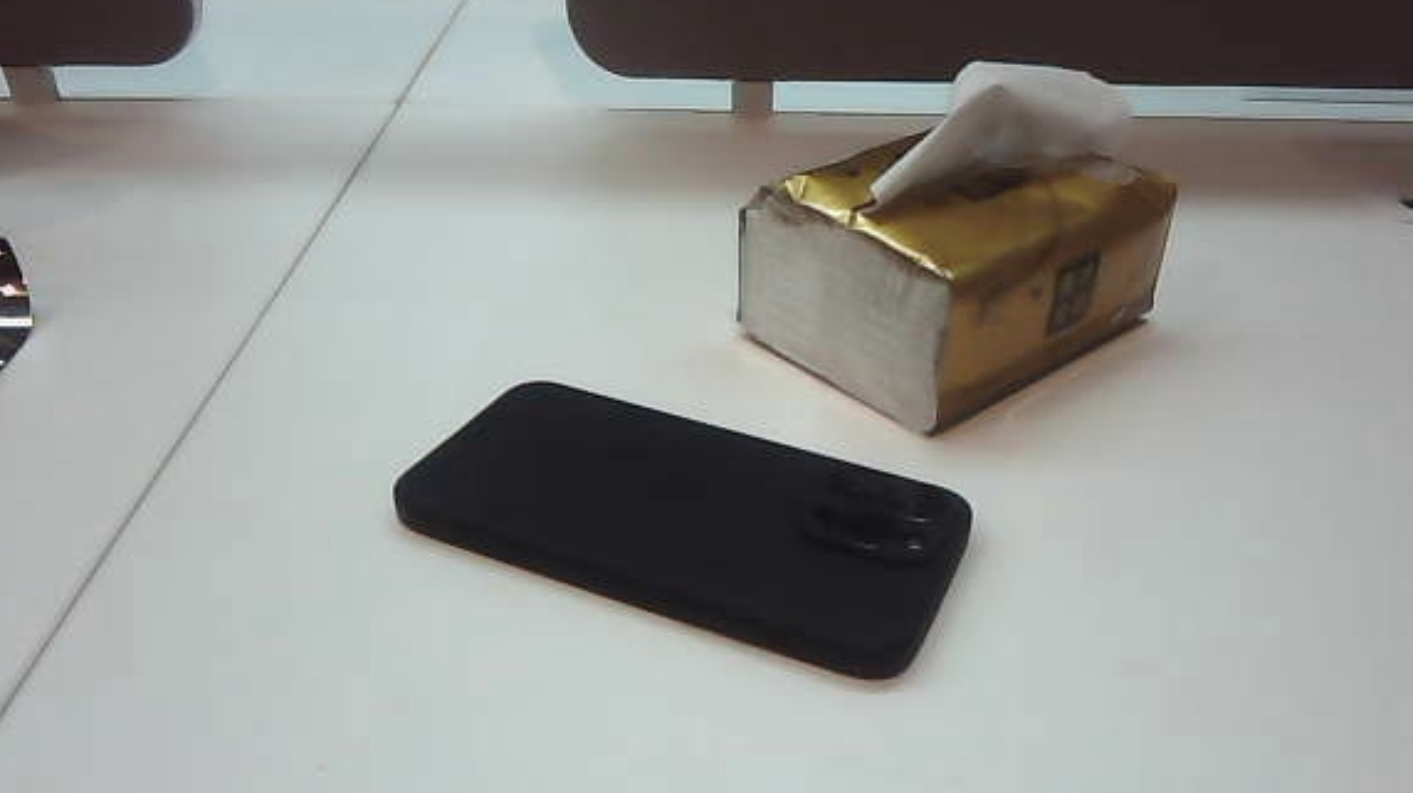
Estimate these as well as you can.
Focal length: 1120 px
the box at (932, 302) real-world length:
16.3cm
